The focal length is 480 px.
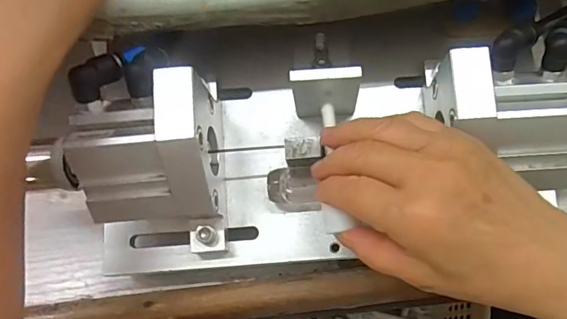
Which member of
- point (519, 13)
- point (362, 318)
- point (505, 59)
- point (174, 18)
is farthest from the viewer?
point (362, 318)

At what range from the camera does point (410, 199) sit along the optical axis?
0.190 metres

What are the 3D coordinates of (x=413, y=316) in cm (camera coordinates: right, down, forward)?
(14.6, 17.5, 51.3)

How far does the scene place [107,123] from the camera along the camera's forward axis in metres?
0.250

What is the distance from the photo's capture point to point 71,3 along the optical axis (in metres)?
0.217

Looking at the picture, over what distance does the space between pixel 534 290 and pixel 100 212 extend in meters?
0.217

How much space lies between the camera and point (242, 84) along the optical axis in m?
0.312

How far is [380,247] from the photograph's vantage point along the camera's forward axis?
0.225 metres

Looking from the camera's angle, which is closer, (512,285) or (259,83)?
(512,285)

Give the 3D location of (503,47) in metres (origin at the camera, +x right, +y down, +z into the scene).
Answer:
(0.112, -0.057, 0.233)

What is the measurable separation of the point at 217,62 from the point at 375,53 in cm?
10.1

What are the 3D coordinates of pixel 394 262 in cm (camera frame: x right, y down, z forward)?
(5.3, 4.9, 22.0)

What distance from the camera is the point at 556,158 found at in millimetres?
243

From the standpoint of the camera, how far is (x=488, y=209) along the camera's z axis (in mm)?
189

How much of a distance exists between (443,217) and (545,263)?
4.9cm

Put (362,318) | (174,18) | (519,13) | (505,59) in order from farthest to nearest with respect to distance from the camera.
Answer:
(362,318)
(519,13)
(174,18)
(505,59)

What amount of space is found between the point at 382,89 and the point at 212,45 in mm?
110

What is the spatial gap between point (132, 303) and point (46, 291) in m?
0.062

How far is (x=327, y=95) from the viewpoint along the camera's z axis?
0.890ft

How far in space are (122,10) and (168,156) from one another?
7.8 centimetres

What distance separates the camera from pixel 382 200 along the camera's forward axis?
0.648 ft

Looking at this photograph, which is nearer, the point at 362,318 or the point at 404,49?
the point at 404,49

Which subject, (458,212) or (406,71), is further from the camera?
(406,71)
